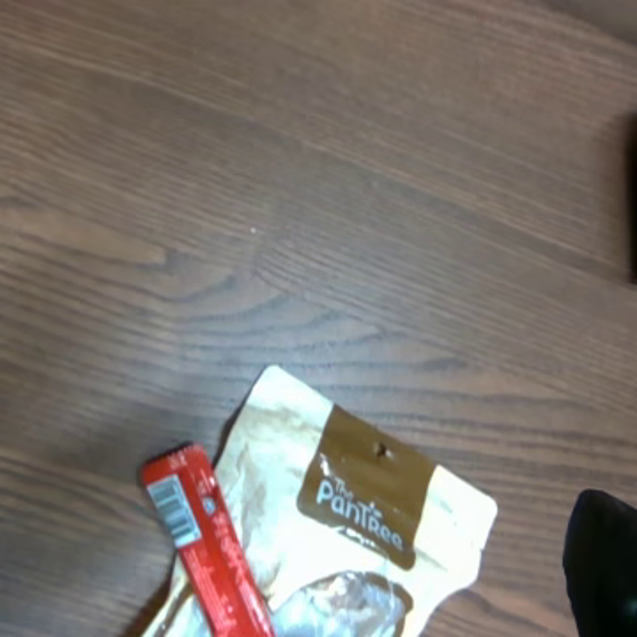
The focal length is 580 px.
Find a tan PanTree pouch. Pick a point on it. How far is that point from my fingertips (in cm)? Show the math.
Where the fingertips would meet: at (246, 523), depth ≈ 9.5 cm
Tan PanTree pouch: at (361, 522), depth ≈ 28.8 cm
Forward = object depth − fingertip depth = 28.8 − 9.5 = 19.3 cm
Right of the fingertips ≈ 5.6 cm
Down from the fingertips ≈ 6.8 cm
Distance = √(forward² + right² + down²) = √(19.3² + 5.6² + 6.8²) = 21.2 cm
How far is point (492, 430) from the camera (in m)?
0.336
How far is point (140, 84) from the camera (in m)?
0.319
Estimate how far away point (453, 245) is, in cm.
34.6
